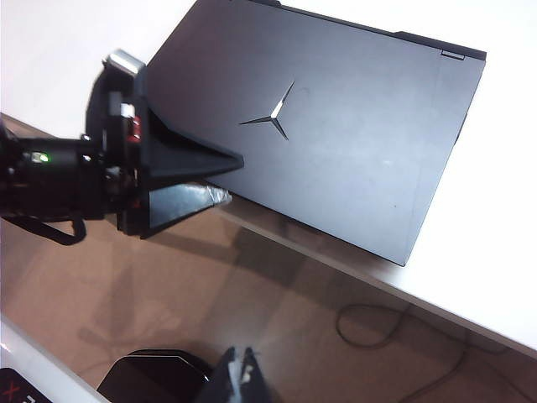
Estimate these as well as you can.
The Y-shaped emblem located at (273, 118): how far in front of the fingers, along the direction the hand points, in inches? 13
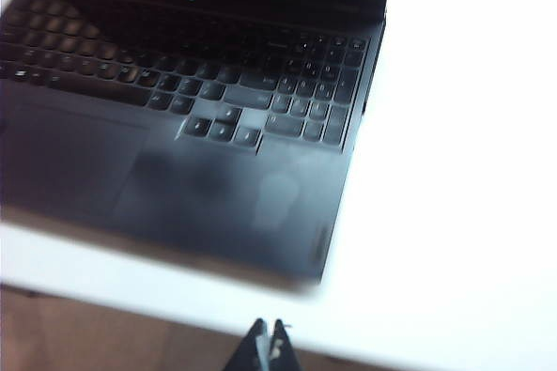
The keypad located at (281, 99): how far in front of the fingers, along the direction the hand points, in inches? 10
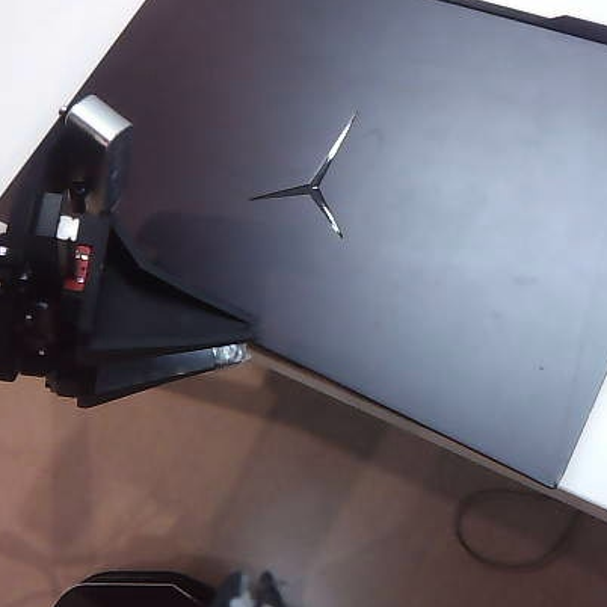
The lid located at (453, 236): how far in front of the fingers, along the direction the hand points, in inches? 11
